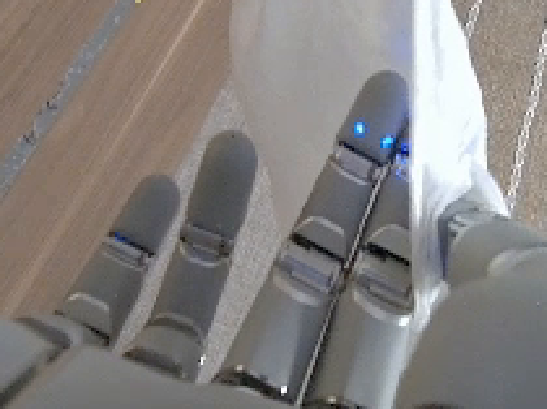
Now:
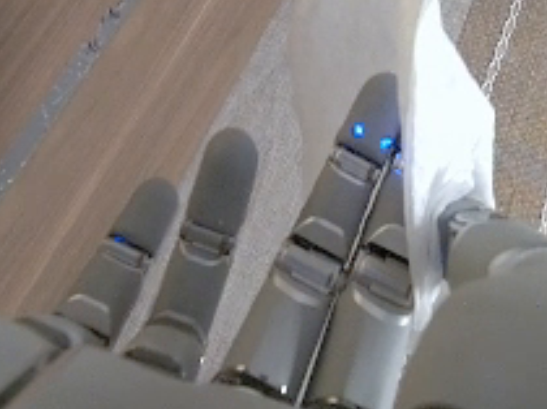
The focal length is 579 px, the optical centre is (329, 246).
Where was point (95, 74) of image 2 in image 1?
[33, 164]
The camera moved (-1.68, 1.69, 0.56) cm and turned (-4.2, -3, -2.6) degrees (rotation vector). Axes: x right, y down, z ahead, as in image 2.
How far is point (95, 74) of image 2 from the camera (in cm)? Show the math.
Same point in image 1: (33, 164)
Lens distortion: small, but non-square pixels can throw off triangulation
Depth by eye ≈ 35.4 cm
